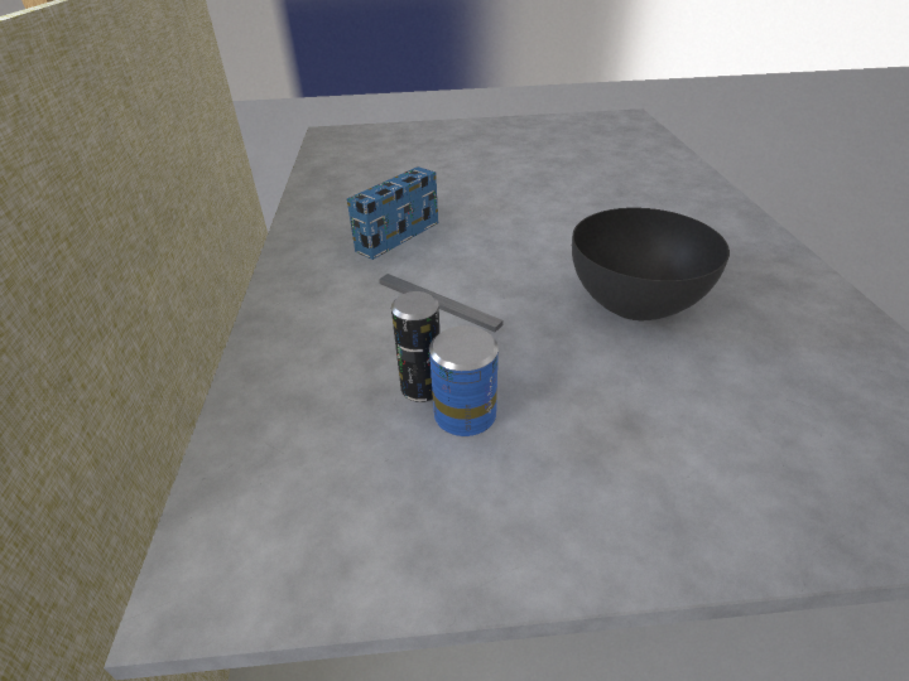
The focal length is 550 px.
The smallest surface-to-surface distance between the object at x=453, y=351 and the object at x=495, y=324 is 12.9 centimeters.
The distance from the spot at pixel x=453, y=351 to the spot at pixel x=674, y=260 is 44.2 centimeters.
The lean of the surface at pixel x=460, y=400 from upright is 0 degrees.
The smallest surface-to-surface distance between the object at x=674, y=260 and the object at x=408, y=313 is 22.7 centimeters.
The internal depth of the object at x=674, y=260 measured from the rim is 10.1 centimeters.
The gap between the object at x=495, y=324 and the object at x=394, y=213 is 6.7 centimeters.
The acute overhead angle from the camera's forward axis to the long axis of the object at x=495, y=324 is 52 degrees.
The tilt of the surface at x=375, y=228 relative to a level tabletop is 89 degrees.
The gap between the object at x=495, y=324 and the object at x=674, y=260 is 12.2 centimeters.
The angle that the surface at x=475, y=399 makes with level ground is 90 degrees.
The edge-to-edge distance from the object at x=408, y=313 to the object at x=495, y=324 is 12.4 centimeters.
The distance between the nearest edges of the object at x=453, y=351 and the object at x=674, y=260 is 19.8 centimeters.
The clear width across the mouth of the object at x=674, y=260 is 20.2 centimeters.
